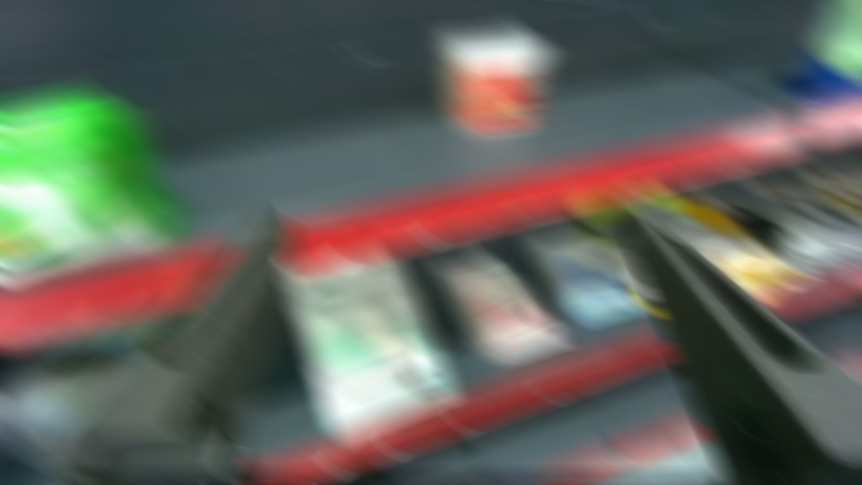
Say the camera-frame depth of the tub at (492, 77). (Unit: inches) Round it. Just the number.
17

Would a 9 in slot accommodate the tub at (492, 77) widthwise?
yes

